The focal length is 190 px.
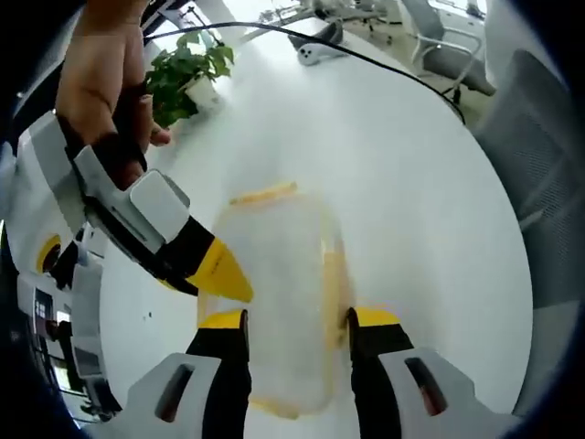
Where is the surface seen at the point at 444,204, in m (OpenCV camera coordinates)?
(0.158, -0.017, 0.163)

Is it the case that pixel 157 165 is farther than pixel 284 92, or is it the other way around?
pixel 157 165

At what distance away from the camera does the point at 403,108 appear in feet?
0.755

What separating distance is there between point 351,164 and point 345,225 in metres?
0.080

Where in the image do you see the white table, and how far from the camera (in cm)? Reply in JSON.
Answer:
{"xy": [410, 183], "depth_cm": 18.7}

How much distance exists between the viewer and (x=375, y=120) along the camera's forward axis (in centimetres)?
23.9

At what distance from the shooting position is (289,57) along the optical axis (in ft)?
1.563

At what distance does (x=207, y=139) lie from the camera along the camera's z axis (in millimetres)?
402

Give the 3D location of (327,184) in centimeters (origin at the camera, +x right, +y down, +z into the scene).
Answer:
(3.6, -4.3, 22.7)

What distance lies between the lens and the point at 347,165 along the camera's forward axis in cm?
22.7

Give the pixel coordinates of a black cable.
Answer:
[383, 66]

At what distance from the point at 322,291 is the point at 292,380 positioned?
0.106 metres

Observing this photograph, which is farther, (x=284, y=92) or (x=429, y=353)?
(x=284, y=92)

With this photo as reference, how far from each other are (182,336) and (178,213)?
263 mm

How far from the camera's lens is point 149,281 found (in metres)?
0.296

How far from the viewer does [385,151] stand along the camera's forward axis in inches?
8.44

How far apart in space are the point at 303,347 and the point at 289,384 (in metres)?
0.050

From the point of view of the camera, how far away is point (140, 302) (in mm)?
288

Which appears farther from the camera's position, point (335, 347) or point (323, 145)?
point (323, 145)
